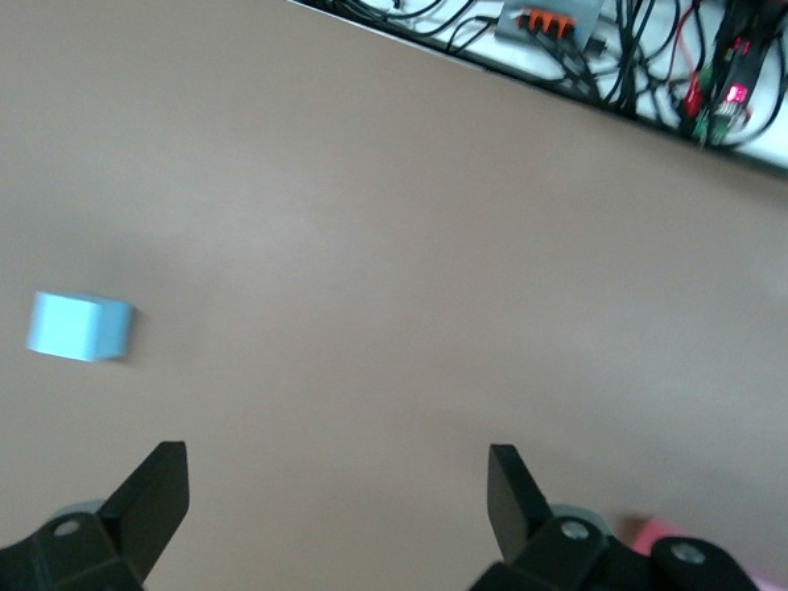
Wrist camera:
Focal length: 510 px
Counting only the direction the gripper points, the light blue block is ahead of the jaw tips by 0.344 m.
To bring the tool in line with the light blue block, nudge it left.
